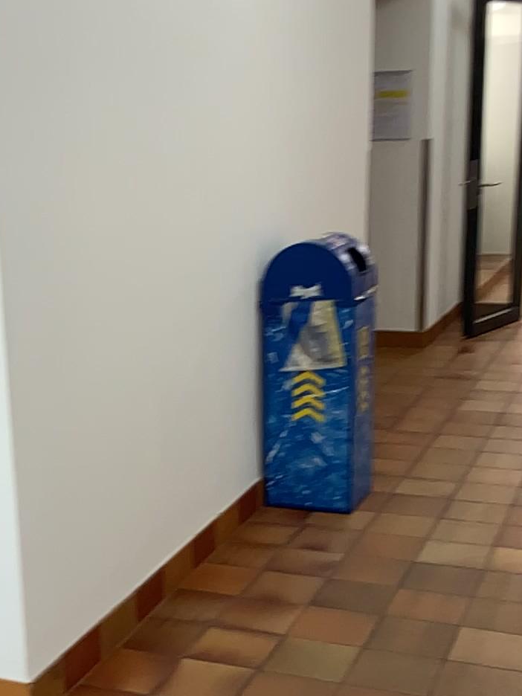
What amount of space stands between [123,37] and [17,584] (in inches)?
61.4

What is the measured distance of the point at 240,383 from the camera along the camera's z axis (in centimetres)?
452

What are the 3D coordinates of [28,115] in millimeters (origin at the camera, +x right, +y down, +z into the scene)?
(-576, -575, 2949)

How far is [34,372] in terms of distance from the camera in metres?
3.03

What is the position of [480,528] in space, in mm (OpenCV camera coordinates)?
(835, 688, 4546)

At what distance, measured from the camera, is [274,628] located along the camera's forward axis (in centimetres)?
367

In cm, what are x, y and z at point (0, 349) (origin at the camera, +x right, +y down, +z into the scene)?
(-65, 0, 292)

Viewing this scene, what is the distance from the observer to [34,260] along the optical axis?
3.00m

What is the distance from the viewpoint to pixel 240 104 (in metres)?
4.36

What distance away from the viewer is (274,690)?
3.29 meters

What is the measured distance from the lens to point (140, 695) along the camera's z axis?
3231mm

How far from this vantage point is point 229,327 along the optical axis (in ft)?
14.3

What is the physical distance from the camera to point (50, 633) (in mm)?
3202
